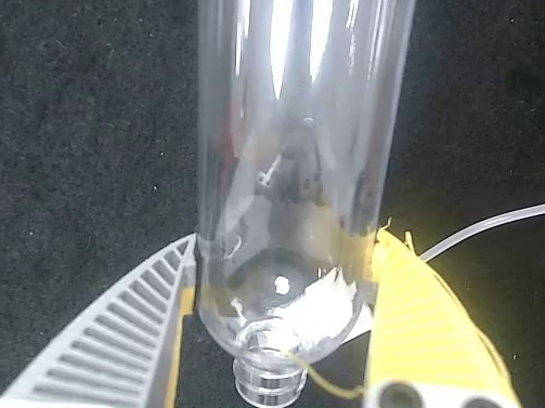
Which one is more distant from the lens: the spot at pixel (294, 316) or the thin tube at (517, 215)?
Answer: The thin tube at (517, 215).
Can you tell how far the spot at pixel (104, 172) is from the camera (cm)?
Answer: 18.1 cm.
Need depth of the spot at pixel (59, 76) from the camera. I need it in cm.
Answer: 17.4 cm.
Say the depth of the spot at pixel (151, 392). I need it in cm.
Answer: 8.5 cm.
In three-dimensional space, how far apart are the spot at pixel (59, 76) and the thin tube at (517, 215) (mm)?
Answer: 176 mm.
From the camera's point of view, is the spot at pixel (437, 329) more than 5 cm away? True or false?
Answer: True.
